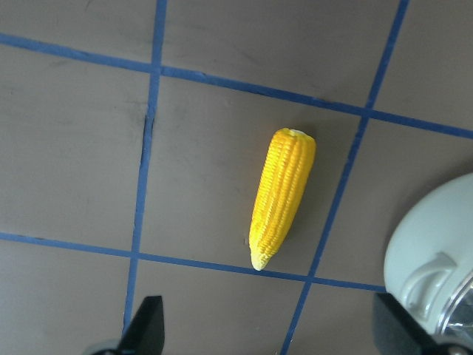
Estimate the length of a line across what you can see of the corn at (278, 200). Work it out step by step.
Actual size: about 4.9 cm
Opposite edges: (257, 194), (298, 206)
Size in pixels = sqrt((298 - 257)^2 + (206 - 194)^2) = 43 px
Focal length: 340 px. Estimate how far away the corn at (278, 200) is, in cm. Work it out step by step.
Depth = focal length * actual size / size in pixels = 340 * 4.9 / 43 = 38.7 cm
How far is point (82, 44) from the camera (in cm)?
35.9
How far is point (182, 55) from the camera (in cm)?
36.8
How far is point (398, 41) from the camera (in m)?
0.374
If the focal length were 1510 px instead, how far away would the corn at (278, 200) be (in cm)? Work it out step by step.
Depth = focal length * actual size / size in pixels = 1510 * 4.9 / 43 = 172.1 cm
